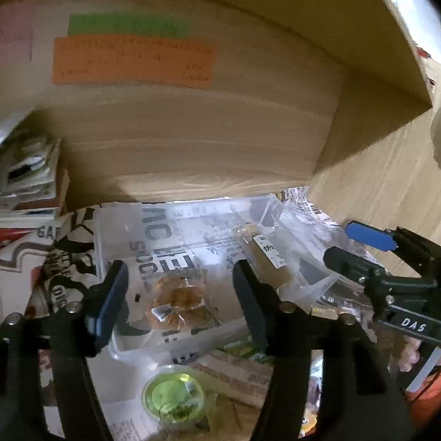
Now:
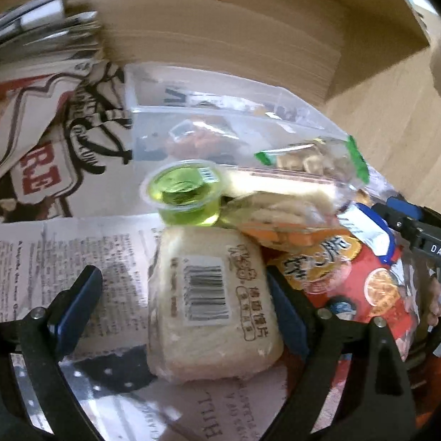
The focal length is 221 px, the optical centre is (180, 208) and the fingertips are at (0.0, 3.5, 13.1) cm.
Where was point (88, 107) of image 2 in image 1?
[63, 260]
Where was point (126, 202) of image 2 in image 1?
[122, 386]
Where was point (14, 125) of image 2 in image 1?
out of view
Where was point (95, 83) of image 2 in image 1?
[65, 236]
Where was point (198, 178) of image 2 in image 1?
[185, 397]
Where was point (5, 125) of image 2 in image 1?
out of view
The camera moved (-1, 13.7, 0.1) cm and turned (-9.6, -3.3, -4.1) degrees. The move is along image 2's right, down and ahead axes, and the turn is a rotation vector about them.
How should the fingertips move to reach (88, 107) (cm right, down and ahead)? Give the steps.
Same point in image 1: (63, 260)
Lens distortion: too large to triangulate
Depth by eye ≈ 23.7 cm
Right of the camera ≈ -11.5 cm
Down from the camera ≈ -12.5 cm
Offset = (right, down, depth) - fingertips = (-11.5, -12.5, 23.7) - (0.0, 3.5, 13.1) = (-11.5, -16.0, 10.6) cm
Would the fingertips close on that exact spot? no
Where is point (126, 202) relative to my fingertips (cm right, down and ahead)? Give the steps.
Same point in image 1: (122, 386)
Lens distortion: too large to triangulate
Depth by eye ≈ 17.1 cm
Right of the camera = (x - centre x) * depth / focal length = (126 - 180) * 17.1 / 221 = -4.2 cm
Down from the camera = (y - centre y) * depth / focal length = (202 - 208) * 17.1 / 221 = -0.5 cm
Offset = (right, down, depth) - fingertips = (-4.2, -0.5, 17.1) - (0.0, 3.5, 13.1) = (-4.2, -4.0, 4.0) cm
Would the fingertips close on that exact spot? no
